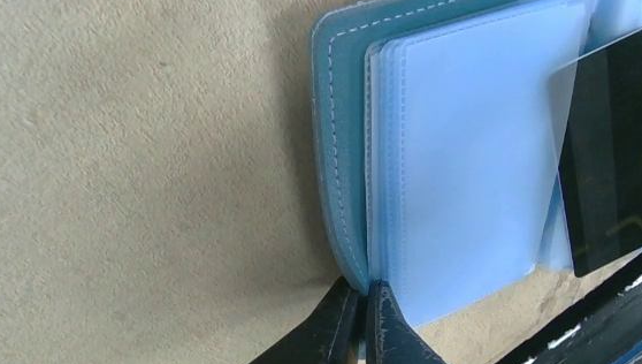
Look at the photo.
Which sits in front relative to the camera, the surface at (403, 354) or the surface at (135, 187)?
the surface at (403, 354)
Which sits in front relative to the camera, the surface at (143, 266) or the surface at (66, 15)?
the surface at (66, 15)
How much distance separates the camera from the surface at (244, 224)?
~13.1 cm
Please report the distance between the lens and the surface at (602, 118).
~12.8 cm
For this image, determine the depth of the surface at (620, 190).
~14.3 cm
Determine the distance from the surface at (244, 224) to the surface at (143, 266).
~2.6 cm
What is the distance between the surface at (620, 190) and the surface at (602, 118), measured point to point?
~3.0 cm
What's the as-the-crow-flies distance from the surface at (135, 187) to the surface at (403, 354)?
~7.0 cm
